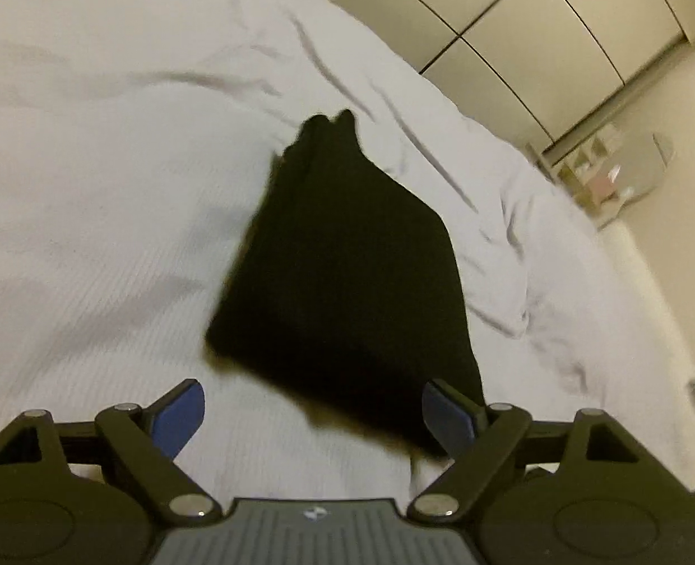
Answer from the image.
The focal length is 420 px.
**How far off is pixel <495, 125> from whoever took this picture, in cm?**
218 cm

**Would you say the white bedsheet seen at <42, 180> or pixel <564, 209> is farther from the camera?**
Pixel <564, 209>

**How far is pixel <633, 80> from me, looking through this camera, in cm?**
182 cm

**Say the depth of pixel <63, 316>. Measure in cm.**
14 cm

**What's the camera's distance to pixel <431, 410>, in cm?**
12 cm

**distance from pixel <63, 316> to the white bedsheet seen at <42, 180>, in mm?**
74 mm

